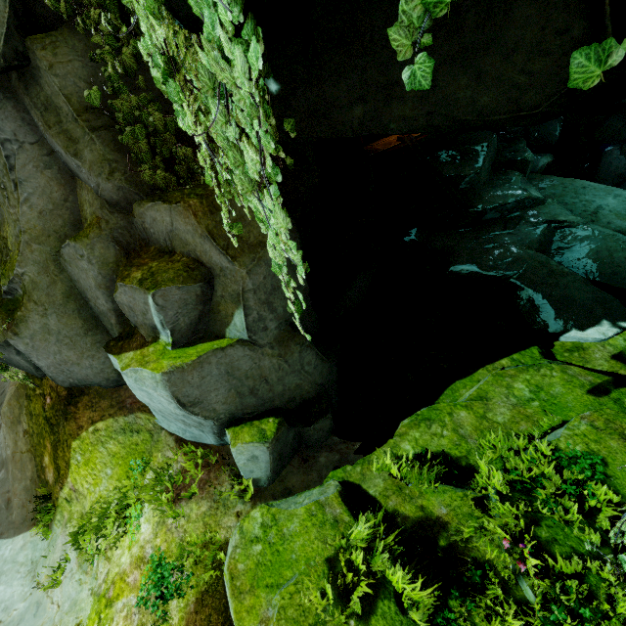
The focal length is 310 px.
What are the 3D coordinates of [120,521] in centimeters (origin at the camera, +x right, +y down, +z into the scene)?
(-366, 397, 596)

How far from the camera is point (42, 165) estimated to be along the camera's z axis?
553cm

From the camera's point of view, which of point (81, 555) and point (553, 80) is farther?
point (81, 555)

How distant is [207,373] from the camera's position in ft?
16.9

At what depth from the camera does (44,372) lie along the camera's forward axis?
6680 millimetres

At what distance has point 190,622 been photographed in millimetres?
4516

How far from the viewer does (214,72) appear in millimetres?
2164

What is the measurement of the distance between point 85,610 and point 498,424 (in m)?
8.33

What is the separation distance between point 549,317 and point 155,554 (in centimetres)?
984

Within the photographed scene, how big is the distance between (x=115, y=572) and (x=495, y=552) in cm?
633

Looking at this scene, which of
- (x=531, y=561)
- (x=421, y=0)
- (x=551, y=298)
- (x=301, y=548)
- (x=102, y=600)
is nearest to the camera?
(x=421, y=0)

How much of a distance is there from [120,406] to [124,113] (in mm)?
5494

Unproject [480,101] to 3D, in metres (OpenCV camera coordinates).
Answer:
(1.26, -1.59, 2.36)

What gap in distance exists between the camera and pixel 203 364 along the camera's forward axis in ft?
16.7

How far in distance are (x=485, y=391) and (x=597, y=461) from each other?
7.24 ft

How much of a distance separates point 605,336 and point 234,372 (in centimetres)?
829

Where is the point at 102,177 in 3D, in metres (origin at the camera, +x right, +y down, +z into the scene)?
(-3.31, -2.13, 4.92)

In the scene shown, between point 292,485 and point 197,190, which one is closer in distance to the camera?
point 197,190

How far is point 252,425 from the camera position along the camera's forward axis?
555 centimetres

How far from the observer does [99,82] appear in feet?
15.9

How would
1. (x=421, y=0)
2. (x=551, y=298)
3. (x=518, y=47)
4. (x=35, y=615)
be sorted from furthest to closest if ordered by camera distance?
(x=551, y=298) > (x=35, y=615) > (x=518, y=47) > (x=421, y=0)

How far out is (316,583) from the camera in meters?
4.07

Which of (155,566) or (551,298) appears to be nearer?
(155,566)
